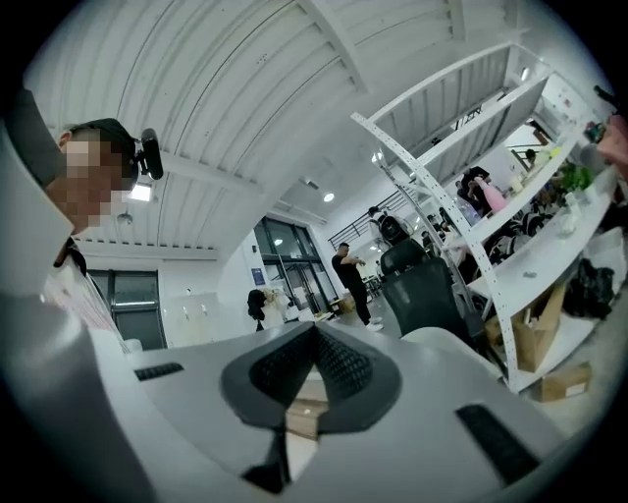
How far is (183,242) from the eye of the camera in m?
2.13

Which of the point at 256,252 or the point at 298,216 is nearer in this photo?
the point at 256,252

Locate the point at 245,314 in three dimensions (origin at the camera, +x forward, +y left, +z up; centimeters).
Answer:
(261.3, 133.4, -129.7)

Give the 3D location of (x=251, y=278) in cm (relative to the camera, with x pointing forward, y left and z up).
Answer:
(319.1, 141.6, -67.9)

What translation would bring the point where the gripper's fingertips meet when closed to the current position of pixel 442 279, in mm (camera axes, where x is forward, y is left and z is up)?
(632, -802, -138)

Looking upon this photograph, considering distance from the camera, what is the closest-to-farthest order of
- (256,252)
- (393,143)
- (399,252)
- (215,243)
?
(393,143)
(399,252)
(215,243)
(256,252)

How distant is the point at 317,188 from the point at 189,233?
4340 millimetres

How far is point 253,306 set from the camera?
8.452 ft

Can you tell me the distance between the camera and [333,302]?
5326 millimetres

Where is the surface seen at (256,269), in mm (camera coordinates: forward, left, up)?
(3433, 1387, -508)

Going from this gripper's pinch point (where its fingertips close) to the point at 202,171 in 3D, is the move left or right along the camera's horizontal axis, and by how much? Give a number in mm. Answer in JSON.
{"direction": "left", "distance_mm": 1167}

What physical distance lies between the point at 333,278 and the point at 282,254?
2.43m

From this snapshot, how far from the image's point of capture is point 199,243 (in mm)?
2369

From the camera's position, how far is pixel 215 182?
1394 mm

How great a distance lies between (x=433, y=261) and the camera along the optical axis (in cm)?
79.8

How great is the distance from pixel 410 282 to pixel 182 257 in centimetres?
329.8

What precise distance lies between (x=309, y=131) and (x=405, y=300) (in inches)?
78.41

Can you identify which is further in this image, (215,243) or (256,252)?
(256,252)

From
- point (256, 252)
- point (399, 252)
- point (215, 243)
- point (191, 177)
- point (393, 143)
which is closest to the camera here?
point (393, 143)

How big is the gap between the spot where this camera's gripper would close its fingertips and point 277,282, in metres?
4.22

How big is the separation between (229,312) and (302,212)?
4.96 metres

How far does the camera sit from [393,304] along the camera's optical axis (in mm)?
957

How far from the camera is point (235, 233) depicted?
240.2cm

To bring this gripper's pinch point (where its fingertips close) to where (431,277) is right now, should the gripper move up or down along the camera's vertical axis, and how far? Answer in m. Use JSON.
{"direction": "down", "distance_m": 0.131}

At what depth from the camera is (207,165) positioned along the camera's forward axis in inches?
52.22

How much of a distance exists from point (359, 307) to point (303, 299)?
2594mm

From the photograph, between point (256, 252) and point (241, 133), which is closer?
point (241, 133)
